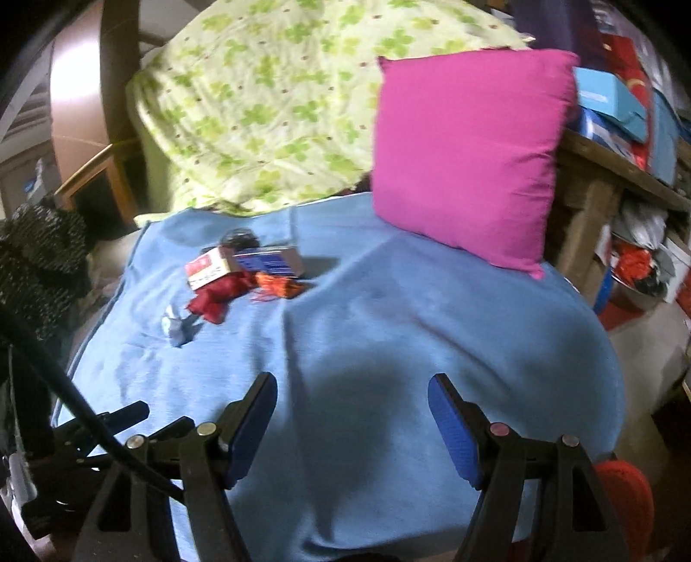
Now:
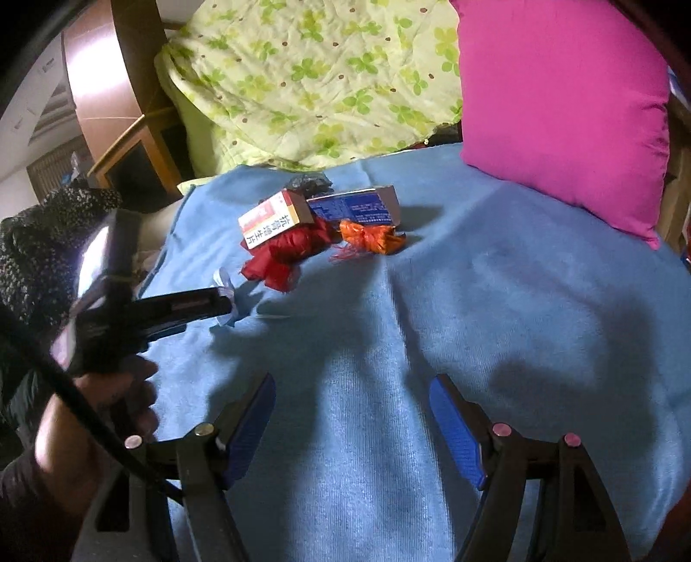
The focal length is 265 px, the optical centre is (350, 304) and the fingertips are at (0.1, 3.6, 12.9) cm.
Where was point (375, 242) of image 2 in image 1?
[279, 289]
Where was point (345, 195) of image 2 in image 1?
[261, 253]
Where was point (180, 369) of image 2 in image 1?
[142, 380]
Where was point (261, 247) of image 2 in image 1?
[201, 289]
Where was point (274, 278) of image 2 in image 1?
[210, 314]
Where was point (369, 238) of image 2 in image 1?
[275, 287]
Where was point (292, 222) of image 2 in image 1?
[224, 271]
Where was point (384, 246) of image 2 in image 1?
[285, 292]
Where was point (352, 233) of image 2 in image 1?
[265, 282]
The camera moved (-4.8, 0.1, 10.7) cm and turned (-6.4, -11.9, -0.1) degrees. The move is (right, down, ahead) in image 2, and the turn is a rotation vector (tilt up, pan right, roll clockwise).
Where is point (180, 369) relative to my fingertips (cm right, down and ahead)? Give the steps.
In image 1: (142, 380)
Lens distortion: too large to triangulate
Depth by eye ≈ 24.1 cm
Right of the camera ≈ -18.6 cm
Down from the camera ≈ 7.1 cm
From the fingertips = (right, down, depth) - fingertips = (-18.6, 7.1, 24.1) - (0.1, 3.6, 12.9) = (-18.7, 3.5, 11.2) cm
Would closing now pinch that exact spot? no
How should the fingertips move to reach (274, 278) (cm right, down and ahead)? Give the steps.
In image 1: (210, 314)
Lens distortion: too large to triangulate
Depth by eye ≈ 28.2 cm
Right of the camera ≈ -8.4 cm
Down from the camera ≈ -2.8 cm
From the fingertips = (right, down, depth) - fingertips = (-8.4, -2.8, 28.2) - (0.1, 3.6, 12.9) = (-8.5, -6.4, 15.3) cm
Would closing now pinch that exact spot? no
